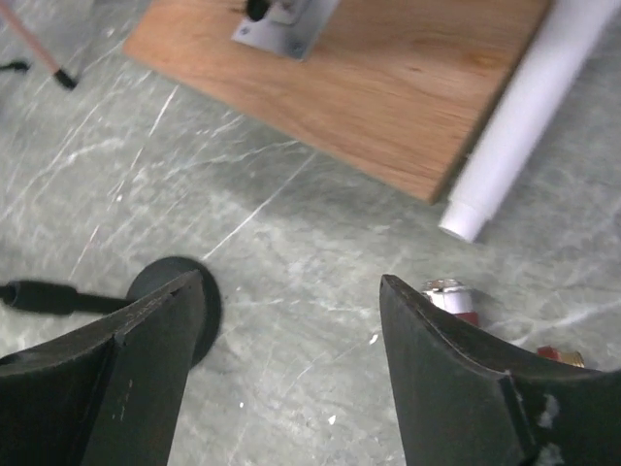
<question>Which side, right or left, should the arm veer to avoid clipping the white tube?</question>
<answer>Left</answer>
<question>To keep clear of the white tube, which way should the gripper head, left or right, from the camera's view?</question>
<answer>Left</answer>
